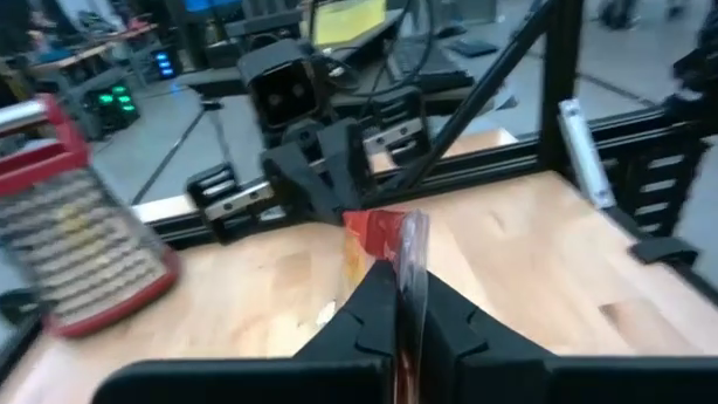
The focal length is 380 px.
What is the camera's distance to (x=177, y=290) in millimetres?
491

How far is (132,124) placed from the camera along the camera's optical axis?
451.8 cm

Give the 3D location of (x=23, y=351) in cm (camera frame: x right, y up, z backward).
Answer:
(-39.7, -17.8, -44.2)

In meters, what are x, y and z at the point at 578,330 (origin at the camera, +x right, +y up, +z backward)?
(0.199, -0.117, -0.340)

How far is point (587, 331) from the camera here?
1.105 feet

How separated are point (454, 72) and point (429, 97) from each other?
0.214 feet

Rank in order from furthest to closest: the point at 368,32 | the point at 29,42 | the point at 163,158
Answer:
the point at 29,42
the point at 163,158
the point at 368,32

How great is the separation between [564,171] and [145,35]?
5554 mm

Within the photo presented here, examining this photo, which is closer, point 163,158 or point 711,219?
point 711,219

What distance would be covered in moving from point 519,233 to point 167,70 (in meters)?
5.59

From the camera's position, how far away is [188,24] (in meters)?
0.87

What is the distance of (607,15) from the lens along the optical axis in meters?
4.08

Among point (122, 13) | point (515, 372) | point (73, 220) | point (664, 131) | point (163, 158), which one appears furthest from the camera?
point (122, 13)

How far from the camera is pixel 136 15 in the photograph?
464.3 centimetres

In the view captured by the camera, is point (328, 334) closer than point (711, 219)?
Yes

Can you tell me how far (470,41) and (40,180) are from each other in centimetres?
96.6

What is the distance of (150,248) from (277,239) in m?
0.16

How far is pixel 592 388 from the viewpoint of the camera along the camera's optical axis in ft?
0.12

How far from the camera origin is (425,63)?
0.80 meters

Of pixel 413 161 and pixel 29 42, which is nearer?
pixel 413 161

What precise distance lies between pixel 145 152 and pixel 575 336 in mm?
4001

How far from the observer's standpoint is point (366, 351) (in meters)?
0.06

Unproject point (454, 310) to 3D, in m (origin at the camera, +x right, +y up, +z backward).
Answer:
(0.018, -0.021, -0.073)
